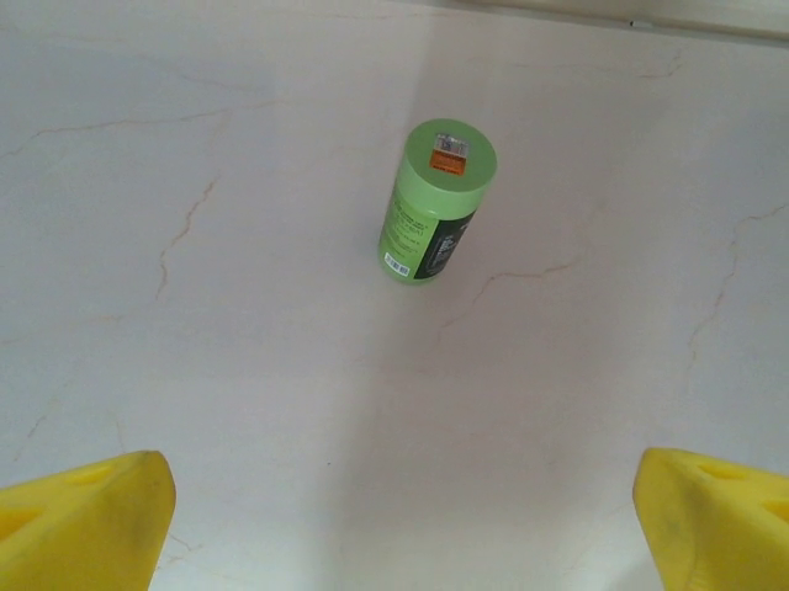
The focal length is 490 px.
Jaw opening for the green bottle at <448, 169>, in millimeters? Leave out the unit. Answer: 44
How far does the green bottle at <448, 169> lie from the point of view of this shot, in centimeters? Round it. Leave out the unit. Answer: 24
